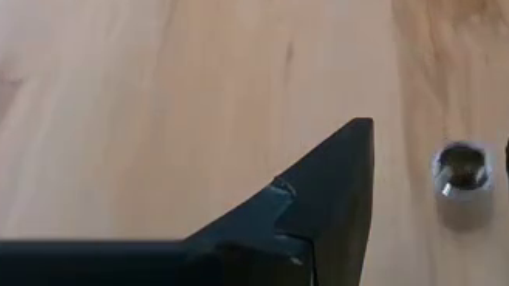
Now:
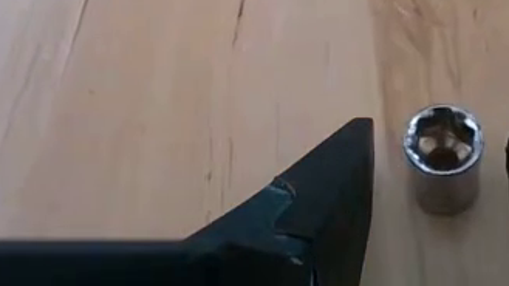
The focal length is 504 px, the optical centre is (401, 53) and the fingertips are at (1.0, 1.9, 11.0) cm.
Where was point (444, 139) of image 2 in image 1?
[462, 168]
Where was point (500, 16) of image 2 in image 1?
[508, 63]
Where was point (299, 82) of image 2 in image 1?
[337, 116]
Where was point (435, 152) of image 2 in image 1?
[454, 179]
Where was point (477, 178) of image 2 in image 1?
[491, 201]
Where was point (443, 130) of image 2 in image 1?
[455, 161]
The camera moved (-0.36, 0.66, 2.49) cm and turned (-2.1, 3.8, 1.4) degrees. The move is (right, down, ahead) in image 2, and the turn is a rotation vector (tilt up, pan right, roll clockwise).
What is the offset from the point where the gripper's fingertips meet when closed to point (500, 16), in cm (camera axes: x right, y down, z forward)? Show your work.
Match in image 1: (508, 63)
Lens distortion: small
With the camera's turn undone = (508, 63) rotated by (2.1, -3.8, -1.4) degrees = (473, 42)
Shift in x = 473 − 500 = -27 px
Pixels from centre = 473 − 401 = 72 px
Depth = (focal length × move right − pixels from centre × move ahead) ÷ shift = (504 × (-0.36) − 72 × 2.49) ÷ (-27) = (-181.44 − 179.28) ÷ (-27) = -360.72 ÷ (-27) = 13.4 cm
Right of the camera = (x − centre x) × depth ÷ focal length = (500 − 401) × 13.4 ÷ 504 = 2.6 cm
Down from the camera = (y − centre y) × depth ÷ focal length = (16 − 53) × 13.4 ÷ 504 = -1.0 cm
Offset = (right, down, depth) − fingertips = (2.6, -1.0, 13.4) − (1.0, 1.9, 11.0) = (1.6, -2.9, 2.4) cm
Between the fingers? no
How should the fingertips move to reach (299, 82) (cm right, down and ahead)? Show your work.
Match in image 1: (337, 116)
Lens distortion: small
With the camera's turn undone = (337, 116) rotated by (2.1, -3.8, -1.4) degrees = (304, 100)
Shift in y = 100 − 82 = 18 px
Pixels from centre = 100 − 53 = 47 px
Depth = (focal length × move down − pixels from centre × move ahead) ÷ shift = (504 × 0.66 − 47 × 2.49) ÷ 18 = (332.64 − 117.03) ÷ 18 = 215.61 ÷ 18 = 12.0 cm
Right of the camera = (x − centre x) × depth ÷ focal length = (299 − 401) × 12.0 ÷ 504 = -2.4 cm
Down from the camera = (y − centre y) × depth ÷ focal length = (82 − 53) × 12.0 ÷ 504 = 0.7 cm
Offset = (right, down, depth) − fingertips = (-2.4, 0.7, 12.0) − (1.0, 1.9, 11.0) = (-3.4, -1.2, 1.0) cm
Between the fingers? maybe
